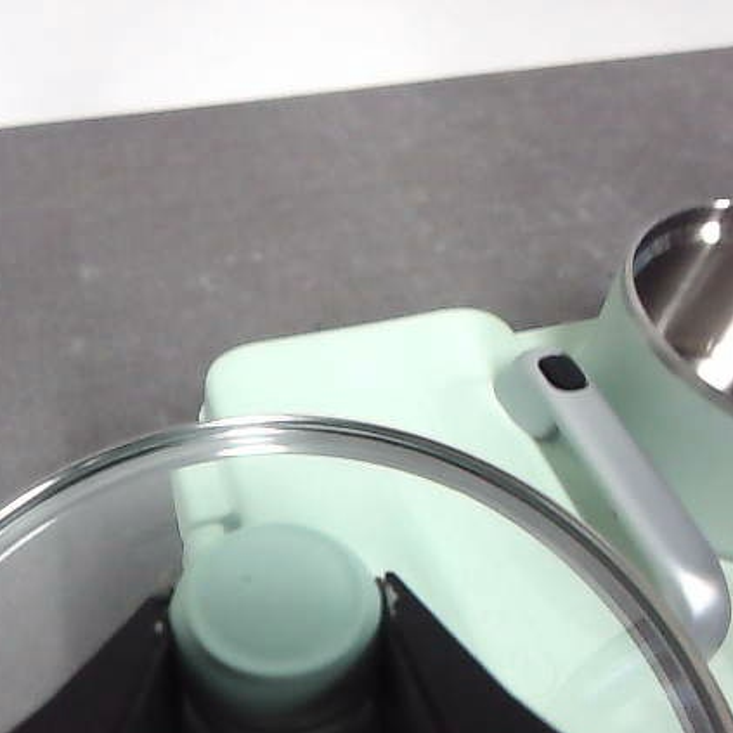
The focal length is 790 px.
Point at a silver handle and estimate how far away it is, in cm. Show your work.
Location: (544, 390)
Endpoints: (517, 357), (729, 618)
Size in pixels = sqrt((729 - 517)**2 + (618 - 357)**2) = 336 px
Real size ~ 13.3 cm
Depth = focal length * real size / size in pixels = 790 * 13.3 / 336 = 31.3 cm
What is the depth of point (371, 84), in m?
0.74
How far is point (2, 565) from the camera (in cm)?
17.1
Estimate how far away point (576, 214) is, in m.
0.63
